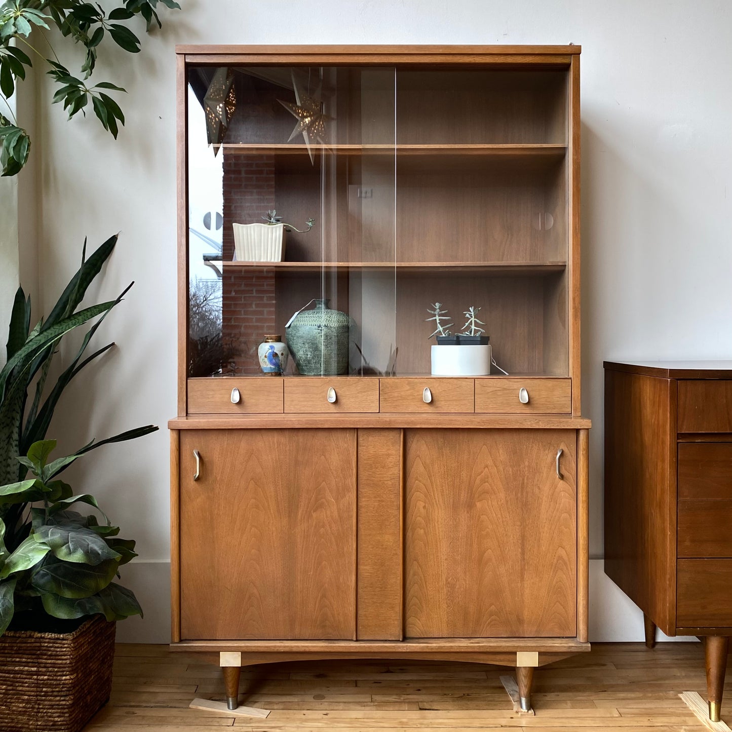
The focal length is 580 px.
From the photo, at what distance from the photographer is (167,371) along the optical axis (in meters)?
2.24

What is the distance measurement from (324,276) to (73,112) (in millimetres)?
1064

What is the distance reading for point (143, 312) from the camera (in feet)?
7.32

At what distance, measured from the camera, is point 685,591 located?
1685 mm

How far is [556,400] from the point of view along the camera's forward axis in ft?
5.88

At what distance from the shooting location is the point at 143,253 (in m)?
2.22

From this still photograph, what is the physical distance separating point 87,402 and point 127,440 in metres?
0.21

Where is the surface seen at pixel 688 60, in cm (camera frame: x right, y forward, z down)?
(122, 219, -116)

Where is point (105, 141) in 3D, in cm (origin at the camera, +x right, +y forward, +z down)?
(-100, 222, -86)

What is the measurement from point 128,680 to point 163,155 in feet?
6.21

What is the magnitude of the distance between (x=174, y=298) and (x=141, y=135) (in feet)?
2.08

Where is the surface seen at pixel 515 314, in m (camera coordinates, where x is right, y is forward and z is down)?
(0.50, 1.92, -0.17)

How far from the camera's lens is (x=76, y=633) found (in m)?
1.64

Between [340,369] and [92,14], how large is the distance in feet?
5.11

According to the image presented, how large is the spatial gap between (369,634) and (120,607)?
0.74m

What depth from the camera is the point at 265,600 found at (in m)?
1.75

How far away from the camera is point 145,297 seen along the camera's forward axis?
2229 millimetres

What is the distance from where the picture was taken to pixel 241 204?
6.12ft

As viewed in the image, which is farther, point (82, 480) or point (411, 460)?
point (82, 480)

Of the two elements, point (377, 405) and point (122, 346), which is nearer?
point (377, 405)
